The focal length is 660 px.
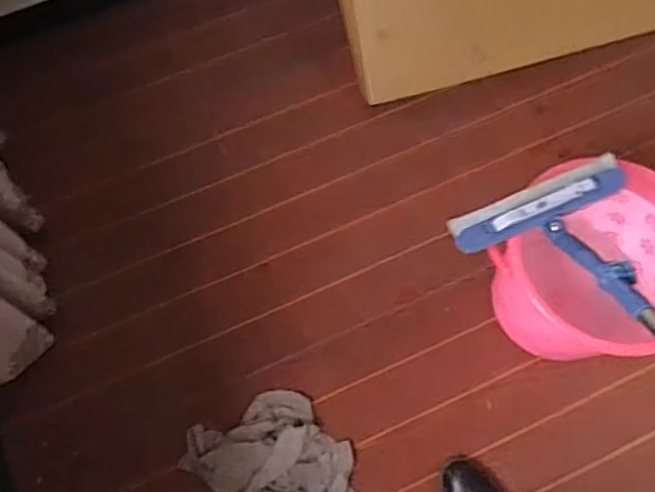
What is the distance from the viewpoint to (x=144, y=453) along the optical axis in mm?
1354

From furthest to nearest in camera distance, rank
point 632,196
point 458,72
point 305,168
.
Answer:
1. point 305,168
2. point 458,72
3. point 632,196

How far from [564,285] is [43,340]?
1.006 meters

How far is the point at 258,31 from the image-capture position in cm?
188.0

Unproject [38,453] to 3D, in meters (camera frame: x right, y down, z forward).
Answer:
(-0.532, 0.381, 1.213)

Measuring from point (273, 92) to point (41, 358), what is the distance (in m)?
0.894

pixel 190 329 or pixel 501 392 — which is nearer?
pixel 501 392

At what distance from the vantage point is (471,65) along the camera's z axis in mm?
1470

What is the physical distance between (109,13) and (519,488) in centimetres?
141.3

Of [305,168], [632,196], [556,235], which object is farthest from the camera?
[305,168]

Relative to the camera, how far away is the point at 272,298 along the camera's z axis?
146.7cm

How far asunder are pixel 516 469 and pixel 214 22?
1.354 metres

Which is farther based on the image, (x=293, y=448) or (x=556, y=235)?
(x=293, y=448)

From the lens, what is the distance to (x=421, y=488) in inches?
46.88

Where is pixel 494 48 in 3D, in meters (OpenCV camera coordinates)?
(0.369, -0.438, 1.468)

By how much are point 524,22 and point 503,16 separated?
0.059 m

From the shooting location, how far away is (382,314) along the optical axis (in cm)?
137.3

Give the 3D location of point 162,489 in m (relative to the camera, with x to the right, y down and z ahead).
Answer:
(-0.336, 0.494, 1.355)

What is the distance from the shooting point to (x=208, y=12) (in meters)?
1.795

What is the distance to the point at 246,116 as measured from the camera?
1748mm

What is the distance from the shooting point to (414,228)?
1472 millimetres

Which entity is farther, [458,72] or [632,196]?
[458,72]

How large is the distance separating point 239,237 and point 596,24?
946mm
